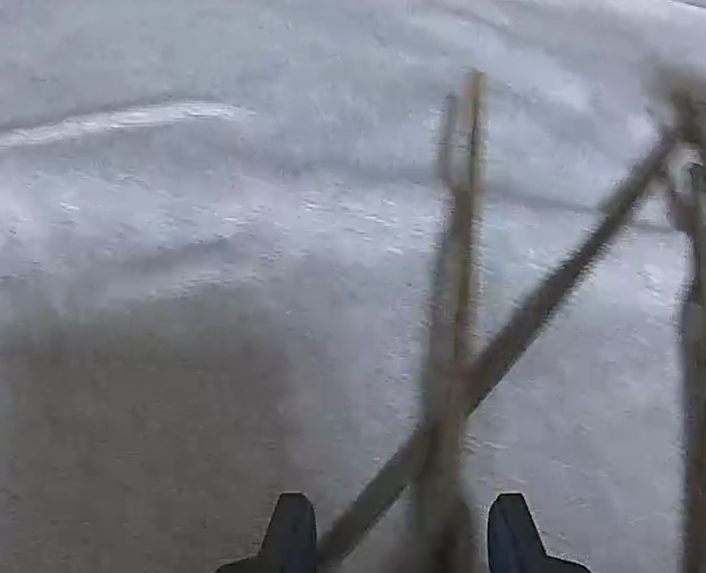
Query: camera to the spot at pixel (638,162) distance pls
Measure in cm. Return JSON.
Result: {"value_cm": 21.9}
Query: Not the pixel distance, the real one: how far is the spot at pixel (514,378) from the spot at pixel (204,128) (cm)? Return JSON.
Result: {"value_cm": 12.1}
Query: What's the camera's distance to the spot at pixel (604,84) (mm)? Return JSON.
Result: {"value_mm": 247}
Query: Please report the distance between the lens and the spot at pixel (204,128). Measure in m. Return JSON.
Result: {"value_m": 0.189}
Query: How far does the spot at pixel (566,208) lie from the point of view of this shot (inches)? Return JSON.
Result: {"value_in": 7.7}
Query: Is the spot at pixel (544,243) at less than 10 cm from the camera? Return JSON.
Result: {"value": false}
